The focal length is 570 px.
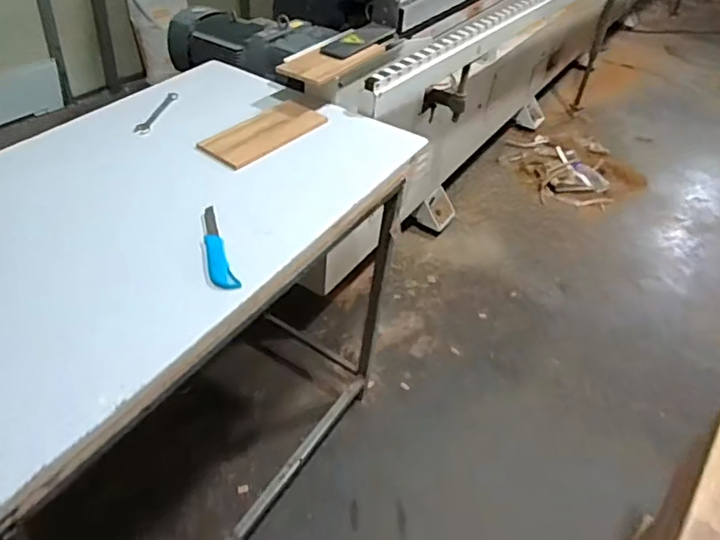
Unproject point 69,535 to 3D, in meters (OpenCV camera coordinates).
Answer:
(-0.716, 0.640, 1.442)

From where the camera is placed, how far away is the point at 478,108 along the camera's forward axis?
8.124ft

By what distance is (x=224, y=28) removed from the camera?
1.785m

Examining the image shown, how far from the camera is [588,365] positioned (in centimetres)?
212.6

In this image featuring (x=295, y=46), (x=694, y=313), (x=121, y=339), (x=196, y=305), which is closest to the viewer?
(x=121, y=339)

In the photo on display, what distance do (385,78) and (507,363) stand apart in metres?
1.136

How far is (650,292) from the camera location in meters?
2.429

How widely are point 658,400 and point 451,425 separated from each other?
2.331 ft

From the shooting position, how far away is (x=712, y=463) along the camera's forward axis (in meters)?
1.090

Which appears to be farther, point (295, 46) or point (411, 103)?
point (411, 103)

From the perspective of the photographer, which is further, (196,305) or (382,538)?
(382,538)

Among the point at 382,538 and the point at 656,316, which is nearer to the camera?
the point at 382,538

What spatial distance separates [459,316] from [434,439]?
0.503 m

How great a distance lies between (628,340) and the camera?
84.78 inches

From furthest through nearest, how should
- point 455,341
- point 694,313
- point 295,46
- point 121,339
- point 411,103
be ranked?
1. point 694,313
2. point 455,341
3. point 411,103
4. point 295,46
5. point 121,339

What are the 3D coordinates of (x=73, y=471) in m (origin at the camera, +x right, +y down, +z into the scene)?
(-0.362, 0.250, 0.731)

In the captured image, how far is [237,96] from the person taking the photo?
1.420m

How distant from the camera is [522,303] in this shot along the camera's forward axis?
2.292 m

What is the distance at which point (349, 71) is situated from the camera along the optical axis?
4.648 feet

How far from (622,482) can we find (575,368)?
0.360 m

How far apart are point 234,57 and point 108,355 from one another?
106.3cm

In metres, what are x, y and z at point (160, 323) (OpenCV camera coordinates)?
(-0.398, 0.101, 1.129)

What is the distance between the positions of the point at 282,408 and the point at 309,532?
0.394 metres
